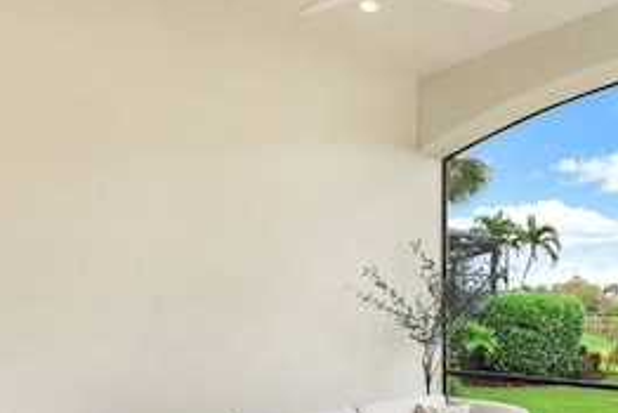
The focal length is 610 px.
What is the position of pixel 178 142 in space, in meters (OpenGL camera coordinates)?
(-0.74, 0.35, -4.25)

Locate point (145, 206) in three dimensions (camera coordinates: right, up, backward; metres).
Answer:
(-0.91, -0.04, -4.08)

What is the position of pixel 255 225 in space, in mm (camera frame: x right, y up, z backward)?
(-314, -161, -4466)

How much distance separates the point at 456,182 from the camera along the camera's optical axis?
18.4ft

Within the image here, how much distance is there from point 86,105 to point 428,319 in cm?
275

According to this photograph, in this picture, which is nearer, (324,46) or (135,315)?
(135,315)

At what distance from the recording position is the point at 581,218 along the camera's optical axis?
4.76 metres

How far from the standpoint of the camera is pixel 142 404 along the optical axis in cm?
387

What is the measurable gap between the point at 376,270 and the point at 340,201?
2.06ft

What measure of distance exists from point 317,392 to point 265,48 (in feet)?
8.17

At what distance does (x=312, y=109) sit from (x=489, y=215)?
5.92 ft

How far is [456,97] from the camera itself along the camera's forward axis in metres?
5.09

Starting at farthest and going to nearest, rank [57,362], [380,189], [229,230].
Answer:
[380,189] → [229,230] → [57,362]

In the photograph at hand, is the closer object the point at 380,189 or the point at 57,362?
the point at 57,362

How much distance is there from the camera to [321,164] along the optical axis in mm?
4845

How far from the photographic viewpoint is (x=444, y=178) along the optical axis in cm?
561

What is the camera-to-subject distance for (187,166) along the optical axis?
4.26 metres

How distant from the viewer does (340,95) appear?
5.02 metres

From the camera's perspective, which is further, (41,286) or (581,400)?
(581,400)

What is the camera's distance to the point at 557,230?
490cm

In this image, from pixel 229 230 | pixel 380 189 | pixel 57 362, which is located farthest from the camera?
pixel 380 189

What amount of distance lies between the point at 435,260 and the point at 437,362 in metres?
0.92

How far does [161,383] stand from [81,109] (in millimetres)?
1634
